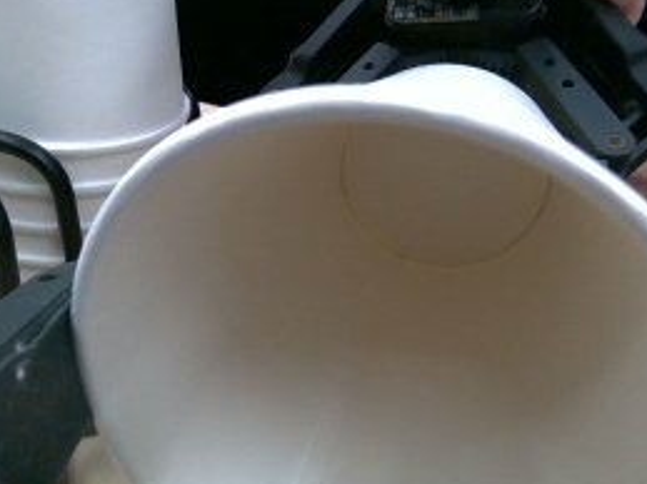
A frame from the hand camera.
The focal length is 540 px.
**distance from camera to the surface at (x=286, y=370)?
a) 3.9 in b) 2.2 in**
a) 3.9 in

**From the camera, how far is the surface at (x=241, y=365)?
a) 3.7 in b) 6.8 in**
a) 3.7 in

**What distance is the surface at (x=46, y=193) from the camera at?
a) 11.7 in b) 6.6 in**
b) 6.6 in

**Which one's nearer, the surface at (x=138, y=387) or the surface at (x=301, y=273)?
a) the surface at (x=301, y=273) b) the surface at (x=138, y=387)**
b) the surface at (x=138, y=387)

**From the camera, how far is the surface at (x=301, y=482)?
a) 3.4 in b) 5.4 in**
a) 3.4 in

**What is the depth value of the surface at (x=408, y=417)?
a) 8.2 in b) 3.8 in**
b) 3.8 in

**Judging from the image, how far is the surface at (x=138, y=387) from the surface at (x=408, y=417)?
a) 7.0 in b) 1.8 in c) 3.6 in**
b) 1.8 in

